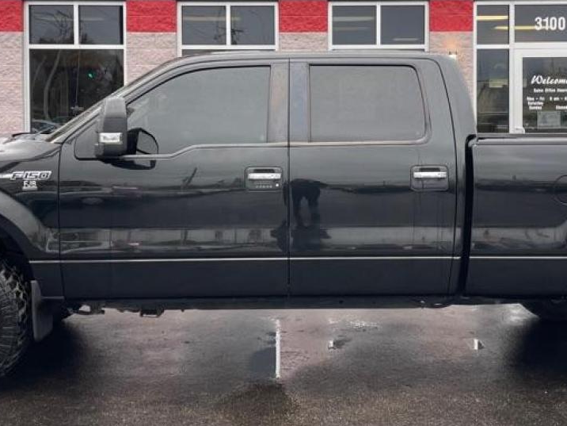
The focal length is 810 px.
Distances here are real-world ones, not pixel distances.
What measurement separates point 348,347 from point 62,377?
6.68ft

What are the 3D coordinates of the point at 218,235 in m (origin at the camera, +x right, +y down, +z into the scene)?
(-0.39, 0.13, 5.02)

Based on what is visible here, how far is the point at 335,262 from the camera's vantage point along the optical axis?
5024mm

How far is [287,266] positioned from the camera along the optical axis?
504 cm

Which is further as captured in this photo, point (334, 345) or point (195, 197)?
point (334, 345)

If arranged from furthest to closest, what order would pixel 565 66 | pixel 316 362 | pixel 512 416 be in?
pixel 565 66 → pixel 316 362 → pixel 512 416

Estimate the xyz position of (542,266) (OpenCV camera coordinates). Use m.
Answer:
(1.60, 0.33, 5.00)

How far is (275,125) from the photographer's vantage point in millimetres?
5068

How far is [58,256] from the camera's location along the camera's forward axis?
16.6 feet

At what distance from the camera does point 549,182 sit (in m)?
4.91

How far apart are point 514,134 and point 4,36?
359 inches

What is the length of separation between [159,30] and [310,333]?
6872mm

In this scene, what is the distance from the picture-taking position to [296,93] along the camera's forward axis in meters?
5.12

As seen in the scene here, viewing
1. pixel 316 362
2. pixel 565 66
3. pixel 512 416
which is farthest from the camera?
pixel 565 66

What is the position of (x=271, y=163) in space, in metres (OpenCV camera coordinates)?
(-0.07, -0.30, 4.99)

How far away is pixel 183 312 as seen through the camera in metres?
7.44

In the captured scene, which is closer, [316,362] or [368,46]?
[316,362]

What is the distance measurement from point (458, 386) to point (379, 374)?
1.81 ft

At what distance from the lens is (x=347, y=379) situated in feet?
17.8

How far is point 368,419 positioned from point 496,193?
1537 millimetres

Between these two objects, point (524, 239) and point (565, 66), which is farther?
point (565, 66)

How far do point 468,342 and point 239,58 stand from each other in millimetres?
2851

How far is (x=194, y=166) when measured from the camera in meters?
4.99
